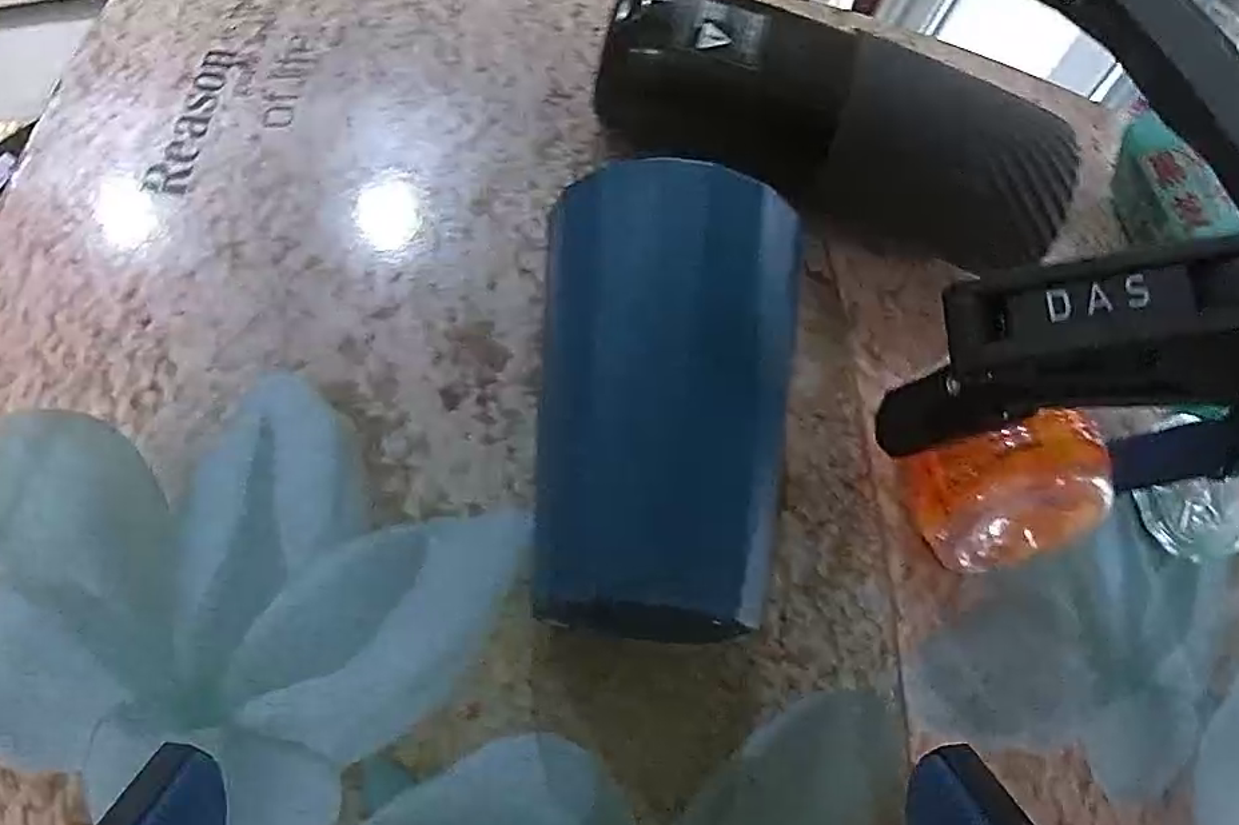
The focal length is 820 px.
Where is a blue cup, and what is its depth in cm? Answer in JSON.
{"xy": [673, 259], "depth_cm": 19.2}
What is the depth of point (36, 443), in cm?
21.2
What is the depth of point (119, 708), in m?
0.192
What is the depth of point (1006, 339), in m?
0.131
